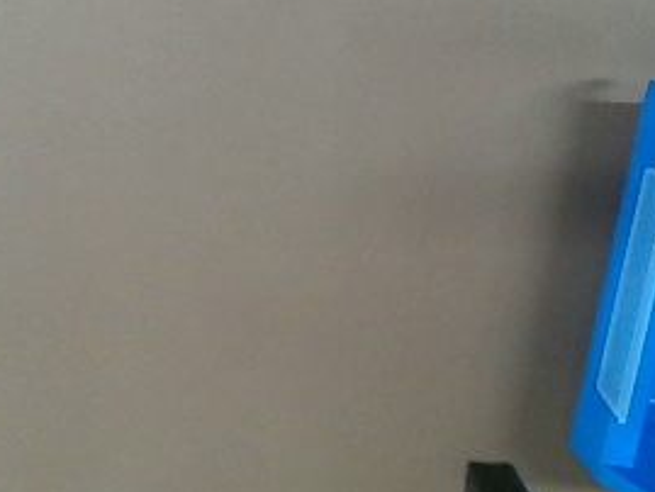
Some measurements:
i need the depth for the blue bin at 631,305
(Unit: cm) Answer in a sentence.
The depth is 58.1cm.

i need the depth for pixel 339,468
(Unit: cm) Answer in a sentence.
The depth is 68.5cm.

i need the depth for pixel 648,249
(Unit: cm) Answer in a sentence.
The depth is 56.3cm.

i need the depth for pixel 532,47
(Unit: cm) Answer in a sentence.
The depth is 58.3cm.

i need the depth for pixel 198,217
(Unit: cm) Answer in a sentence.
The depth is 61.8cm.

i need the depth for pixel 118,118
(Unit: cm) Answer in a sentence.
The depth is 59.4cm.

Need depth of pixel 225,8 from the camera. (Unit: cm) Tell me briefly.
Around 57.1cm.

